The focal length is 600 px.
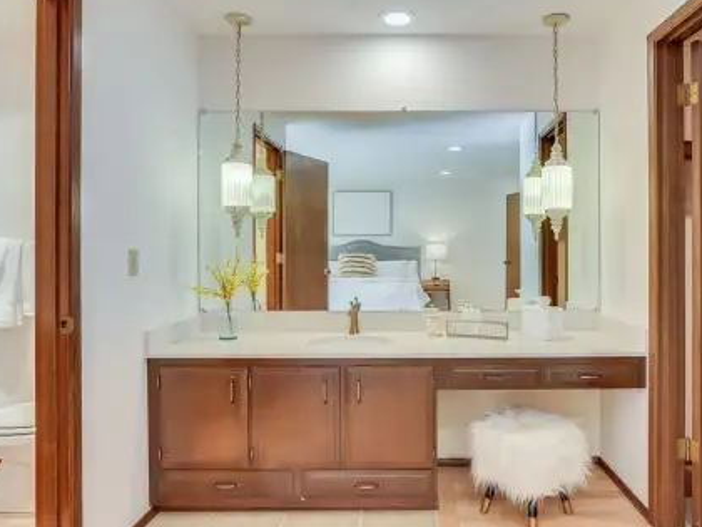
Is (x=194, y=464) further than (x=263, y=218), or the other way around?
(x=263, y=218)

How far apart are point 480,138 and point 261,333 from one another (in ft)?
5.19

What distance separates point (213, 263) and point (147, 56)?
1125 millimetres

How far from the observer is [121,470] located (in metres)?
2.48

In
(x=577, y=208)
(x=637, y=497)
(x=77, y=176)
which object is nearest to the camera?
(x=77, y=176)

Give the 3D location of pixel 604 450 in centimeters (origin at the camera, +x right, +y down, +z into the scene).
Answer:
(135, 100, 309)

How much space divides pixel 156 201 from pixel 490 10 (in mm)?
1771

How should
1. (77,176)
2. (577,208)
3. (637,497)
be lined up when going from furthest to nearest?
(577,208) > (637,497) > (77,176)

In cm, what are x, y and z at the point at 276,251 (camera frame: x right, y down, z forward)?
(-40, -7, 332)

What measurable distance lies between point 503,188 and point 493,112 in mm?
408

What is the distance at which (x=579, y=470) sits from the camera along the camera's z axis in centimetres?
242

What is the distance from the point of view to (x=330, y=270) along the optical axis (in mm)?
3310

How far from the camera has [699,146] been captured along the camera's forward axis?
230 centimetres

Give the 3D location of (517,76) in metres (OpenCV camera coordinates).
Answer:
(0.89, -1.00, 3.11)

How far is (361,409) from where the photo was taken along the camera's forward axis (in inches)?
104

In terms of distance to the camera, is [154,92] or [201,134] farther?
[201,134]

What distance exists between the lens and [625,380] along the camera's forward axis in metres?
2.50

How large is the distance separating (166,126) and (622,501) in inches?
108

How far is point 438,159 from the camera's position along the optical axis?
10.6 ft

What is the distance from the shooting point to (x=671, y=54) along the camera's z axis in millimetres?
2326

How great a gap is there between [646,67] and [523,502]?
1.92 meters

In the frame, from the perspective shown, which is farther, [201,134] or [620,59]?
[201,134]

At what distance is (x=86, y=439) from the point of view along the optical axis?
2.23m
